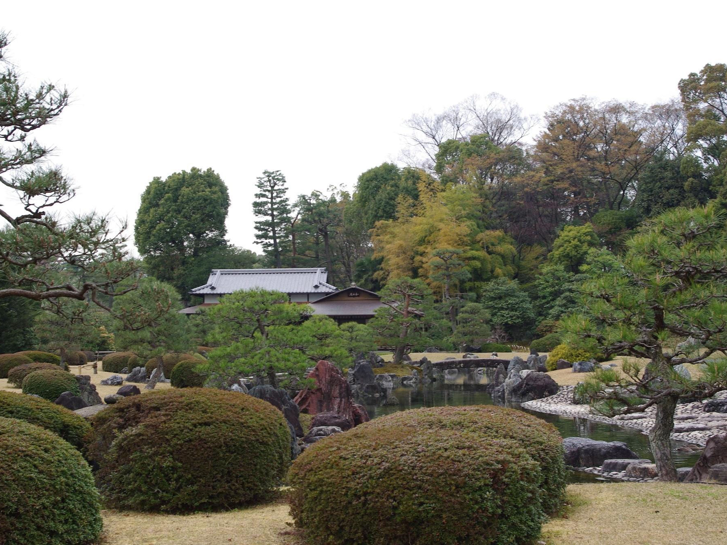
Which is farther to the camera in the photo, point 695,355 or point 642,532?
point 695,355

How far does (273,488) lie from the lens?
517 centimetres

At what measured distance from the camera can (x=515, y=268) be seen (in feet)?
113

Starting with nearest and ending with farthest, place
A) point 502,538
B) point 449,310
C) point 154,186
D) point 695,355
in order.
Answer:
1. point 502,538
2. point 695,355
3. point 449,310
4. point 154,186

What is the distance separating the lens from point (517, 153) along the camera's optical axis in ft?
121

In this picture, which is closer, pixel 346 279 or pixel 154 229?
pixel 154 229

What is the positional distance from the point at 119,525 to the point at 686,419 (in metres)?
10.6

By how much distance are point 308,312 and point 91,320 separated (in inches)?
289

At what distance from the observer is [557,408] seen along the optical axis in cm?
1414

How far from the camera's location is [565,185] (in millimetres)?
33960

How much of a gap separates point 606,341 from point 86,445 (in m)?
4.69

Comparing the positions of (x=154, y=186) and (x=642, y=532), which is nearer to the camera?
(x=642, y=532)

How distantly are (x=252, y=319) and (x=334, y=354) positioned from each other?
5.67 feet

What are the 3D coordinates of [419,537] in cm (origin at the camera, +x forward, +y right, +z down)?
(342, 30, 141)

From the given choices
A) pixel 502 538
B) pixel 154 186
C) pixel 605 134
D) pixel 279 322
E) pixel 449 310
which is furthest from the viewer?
pixel 154 186

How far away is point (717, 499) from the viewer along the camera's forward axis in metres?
4.66

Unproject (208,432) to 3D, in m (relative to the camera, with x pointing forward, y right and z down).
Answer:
(4.78, -1.16, 1.20)

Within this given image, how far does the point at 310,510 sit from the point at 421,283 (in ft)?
68.3

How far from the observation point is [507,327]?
30.2 m

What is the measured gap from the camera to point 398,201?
37.4 m

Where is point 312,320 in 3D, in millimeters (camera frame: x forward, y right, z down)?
(13594, -1075, 1022)

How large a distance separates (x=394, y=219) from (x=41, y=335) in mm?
23108

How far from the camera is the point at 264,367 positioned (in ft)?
36.5
